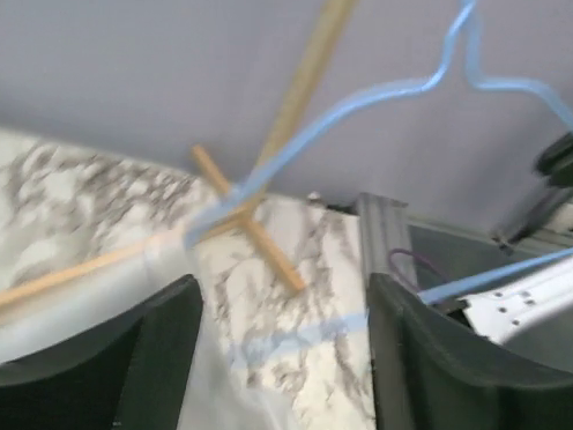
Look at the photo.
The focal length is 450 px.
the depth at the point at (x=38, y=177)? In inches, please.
23.5 in

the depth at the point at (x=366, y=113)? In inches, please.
25.3 in

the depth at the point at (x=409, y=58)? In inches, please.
22.6 in

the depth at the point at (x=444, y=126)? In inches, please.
25.8 in

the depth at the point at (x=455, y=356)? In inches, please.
3.0 in

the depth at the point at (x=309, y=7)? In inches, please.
20.7 in

